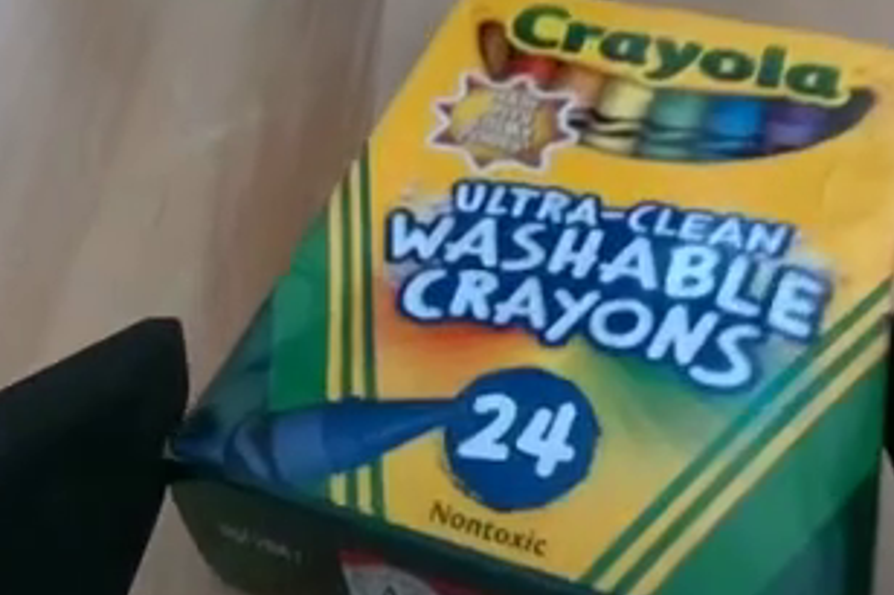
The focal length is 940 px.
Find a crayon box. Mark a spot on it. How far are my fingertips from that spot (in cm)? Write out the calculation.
Where the fingertips would meet: at (527, 353), depth ≈ 10.9 cm
Crayon box: at (529, 439), depth ≈ 9.5 cm
Ahead = object depth − fingertip depth = 9.5 − 10.9 = -1.4 cm
Right of the fingertips ≈ -0.1 cm
Down from the fingertips ≈ 0.6 cm
Straight-line distance = √(ahead² + right² + down²) = √((-1.4)² + (-0.1)² + 0.6²) = 1.5 cm
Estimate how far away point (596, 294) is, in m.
0.105
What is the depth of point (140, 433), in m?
0.095
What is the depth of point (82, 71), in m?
0.191
